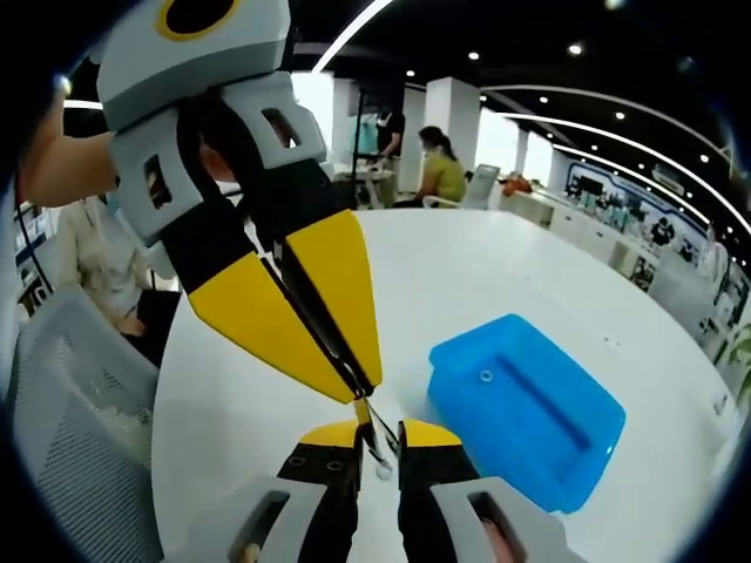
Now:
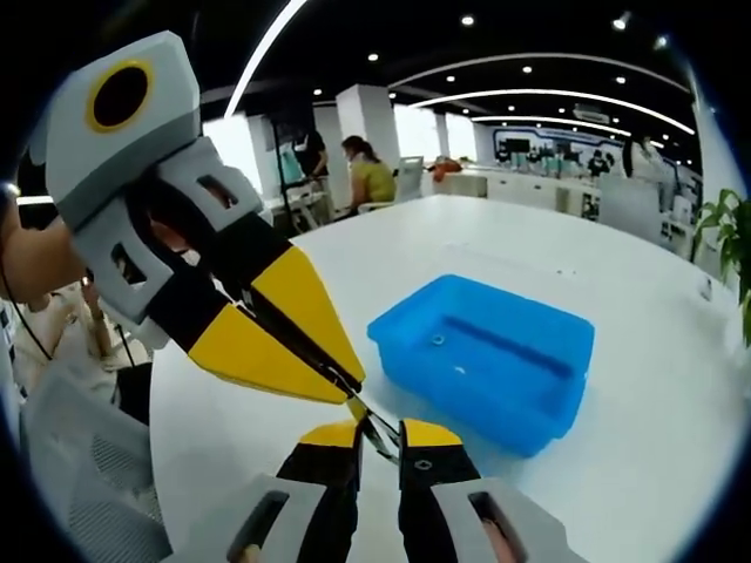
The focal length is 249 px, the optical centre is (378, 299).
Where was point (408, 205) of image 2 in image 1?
[477, 215]
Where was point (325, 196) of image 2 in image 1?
[393, 176]
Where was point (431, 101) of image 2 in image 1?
[519, 115]
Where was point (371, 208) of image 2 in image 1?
[436, 203]
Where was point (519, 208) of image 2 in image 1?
[581, 254]
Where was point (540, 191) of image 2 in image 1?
[600, 240]
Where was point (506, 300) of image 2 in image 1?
[561, 361]
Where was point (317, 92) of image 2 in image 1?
[410, 73]
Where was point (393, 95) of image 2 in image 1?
[484, 98]
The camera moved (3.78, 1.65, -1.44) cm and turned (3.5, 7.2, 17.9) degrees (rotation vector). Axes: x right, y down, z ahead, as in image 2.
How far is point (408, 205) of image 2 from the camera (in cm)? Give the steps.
Match in image 1: (477, 215)
Lens distortion: too large to triangulate
Depth by eye ≈ 89.2 cm
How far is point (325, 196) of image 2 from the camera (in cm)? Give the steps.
Match in image 1: (393, 176)
Lens distortion: too large to triangulate
Depth by eye ≈ 219.1 cm
